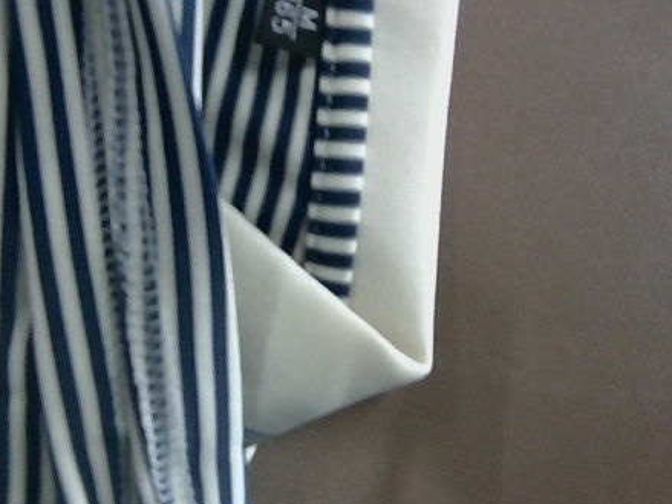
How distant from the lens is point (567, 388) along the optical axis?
0.181 meters

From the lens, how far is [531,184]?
0.172 m

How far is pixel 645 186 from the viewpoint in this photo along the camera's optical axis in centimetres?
18.0

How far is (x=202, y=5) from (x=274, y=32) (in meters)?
0.016

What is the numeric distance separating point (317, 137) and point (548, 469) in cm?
10.4

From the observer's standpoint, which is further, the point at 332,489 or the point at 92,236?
the point at 332,489

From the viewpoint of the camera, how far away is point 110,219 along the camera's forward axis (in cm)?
13.3

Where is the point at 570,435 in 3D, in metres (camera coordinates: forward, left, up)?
(0.182, -0.060, -0.047)

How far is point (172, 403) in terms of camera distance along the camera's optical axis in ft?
0.450

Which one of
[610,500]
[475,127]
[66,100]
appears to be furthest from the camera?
[610,500]

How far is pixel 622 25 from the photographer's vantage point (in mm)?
173

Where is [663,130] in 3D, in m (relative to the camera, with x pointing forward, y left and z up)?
(0.180, -0.084, 0.031)

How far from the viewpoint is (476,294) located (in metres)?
0.171

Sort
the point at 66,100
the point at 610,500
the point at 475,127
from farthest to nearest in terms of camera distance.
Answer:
the point at 610,500 > the point at 475,127 > the point at 66,100

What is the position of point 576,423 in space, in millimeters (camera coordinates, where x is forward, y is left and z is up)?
(182, -61, -44)

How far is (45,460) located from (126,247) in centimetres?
4.7

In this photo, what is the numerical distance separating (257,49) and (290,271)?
47 millimetres

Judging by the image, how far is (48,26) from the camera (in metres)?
0.128

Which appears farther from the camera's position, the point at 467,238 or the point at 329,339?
the point at 467,238

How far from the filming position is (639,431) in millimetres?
188

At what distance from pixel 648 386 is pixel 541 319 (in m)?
0.038

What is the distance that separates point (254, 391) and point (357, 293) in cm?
3.0

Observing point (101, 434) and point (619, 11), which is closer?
point (101, 434)
